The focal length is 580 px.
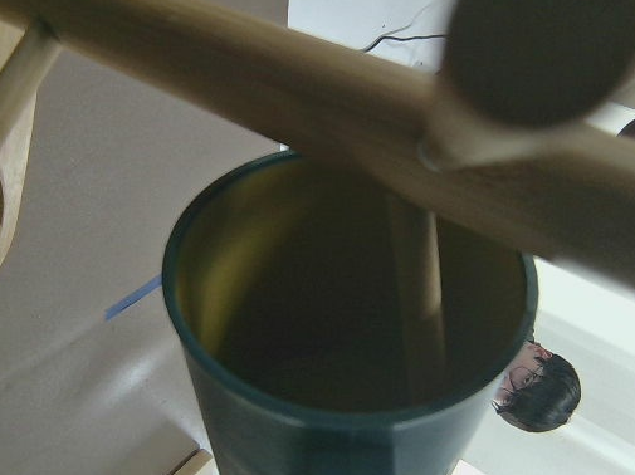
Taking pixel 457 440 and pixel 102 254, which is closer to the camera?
pixel 457 440

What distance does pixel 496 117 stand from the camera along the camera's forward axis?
0.072 m

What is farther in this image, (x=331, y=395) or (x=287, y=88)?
(x=331, y=395)

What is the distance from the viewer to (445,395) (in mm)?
99

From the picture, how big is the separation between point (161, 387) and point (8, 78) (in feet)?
1.318

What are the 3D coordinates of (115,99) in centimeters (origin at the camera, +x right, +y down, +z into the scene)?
(-11.7, -8.0, 33.6)

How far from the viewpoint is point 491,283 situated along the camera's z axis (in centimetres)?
12.6

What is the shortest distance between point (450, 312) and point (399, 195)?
3.7 cm

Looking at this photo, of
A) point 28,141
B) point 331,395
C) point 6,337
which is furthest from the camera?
point 6,337

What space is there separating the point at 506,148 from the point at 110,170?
0.306 m

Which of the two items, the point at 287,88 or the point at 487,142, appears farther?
the point at 287,88

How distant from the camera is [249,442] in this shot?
106mm

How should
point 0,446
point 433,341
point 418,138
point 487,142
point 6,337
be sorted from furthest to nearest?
point 0,446
point 6,337
point 433,341
point 418,138
point 487,142

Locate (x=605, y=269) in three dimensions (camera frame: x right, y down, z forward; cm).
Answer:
(4.6, 0.5, 9.6)

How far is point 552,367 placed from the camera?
1418 millimetres

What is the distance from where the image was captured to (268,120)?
12.7 cm

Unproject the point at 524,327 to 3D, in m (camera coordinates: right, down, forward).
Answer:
(0.038, 0.017, 0.109)

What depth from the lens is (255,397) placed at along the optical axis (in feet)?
0.312

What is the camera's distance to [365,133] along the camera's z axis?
0.370 feet

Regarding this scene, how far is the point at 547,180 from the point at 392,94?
0.105 ft

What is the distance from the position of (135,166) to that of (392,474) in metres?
0.315

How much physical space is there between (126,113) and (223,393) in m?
0.284

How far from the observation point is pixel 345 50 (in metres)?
0.120
